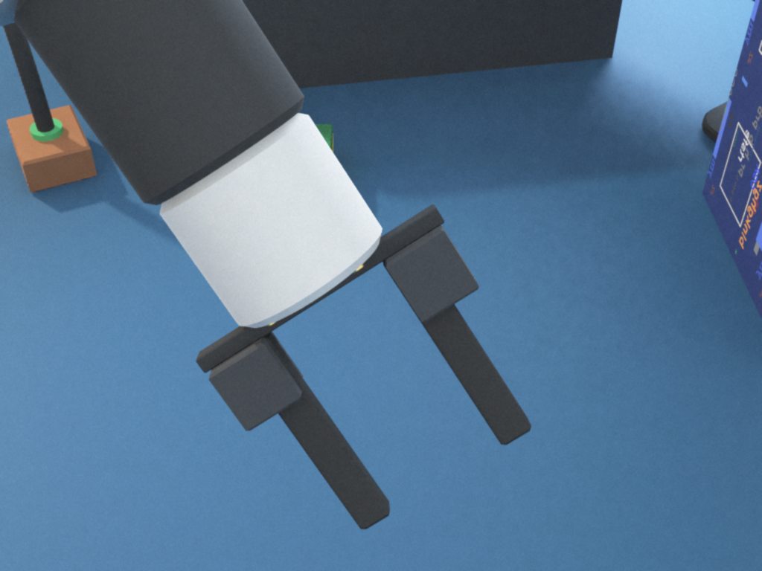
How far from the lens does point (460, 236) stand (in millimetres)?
741

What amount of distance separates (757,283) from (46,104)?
0.525m

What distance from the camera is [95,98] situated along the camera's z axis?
31.2 centimetres

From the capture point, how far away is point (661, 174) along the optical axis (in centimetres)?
79.7

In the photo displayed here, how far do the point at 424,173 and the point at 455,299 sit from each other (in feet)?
1.508

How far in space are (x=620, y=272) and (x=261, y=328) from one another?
1.371ft

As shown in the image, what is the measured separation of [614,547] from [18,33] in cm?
52.8

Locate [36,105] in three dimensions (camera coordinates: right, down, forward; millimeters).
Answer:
(-256, -134, 757)

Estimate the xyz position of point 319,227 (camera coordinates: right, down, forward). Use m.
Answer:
(-0.019, -0.018, 0.324)

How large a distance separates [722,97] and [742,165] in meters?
0.198

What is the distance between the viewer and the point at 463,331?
0.355 meters

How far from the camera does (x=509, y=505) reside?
572mm

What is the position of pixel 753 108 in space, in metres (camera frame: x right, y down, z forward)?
(0.248, -0.118, 0.679)

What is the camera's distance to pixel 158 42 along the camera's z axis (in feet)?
0.992

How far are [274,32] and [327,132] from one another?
0.120m

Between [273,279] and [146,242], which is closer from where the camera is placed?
[273,279]

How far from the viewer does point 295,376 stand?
0.358 meters

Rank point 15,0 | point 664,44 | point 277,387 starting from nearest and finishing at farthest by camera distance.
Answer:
point 15,0, point 277,387, point 664,44

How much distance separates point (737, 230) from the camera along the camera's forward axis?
71.4 cm

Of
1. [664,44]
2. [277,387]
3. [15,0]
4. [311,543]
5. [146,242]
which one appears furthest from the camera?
[664,44]

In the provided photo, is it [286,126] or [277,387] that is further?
[277,387]

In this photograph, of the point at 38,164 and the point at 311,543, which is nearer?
the point at 311,543

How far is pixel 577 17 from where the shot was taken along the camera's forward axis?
89.0 cm
